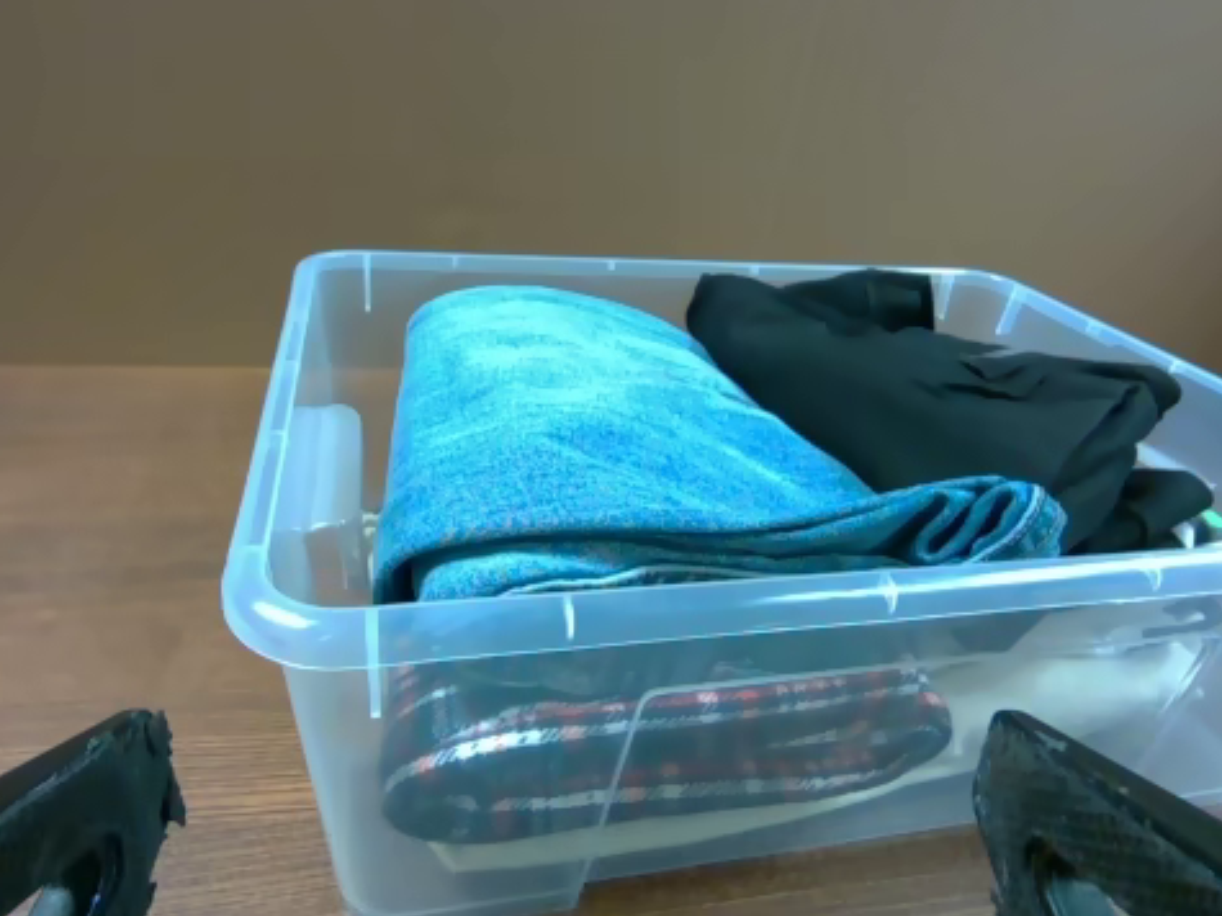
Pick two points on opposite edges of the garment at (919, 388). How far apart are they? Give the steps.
Real span ≈ 20.6 cm
Edges: (688, 316), (1133, 456)
Span in the image = sqrt((1133 - 688)^2 + (456 - 316)^2) = 467 px
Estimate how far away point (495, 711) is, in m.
0.189
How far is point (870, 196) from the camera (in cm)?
61.2
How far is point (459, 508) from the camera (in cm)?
22.1
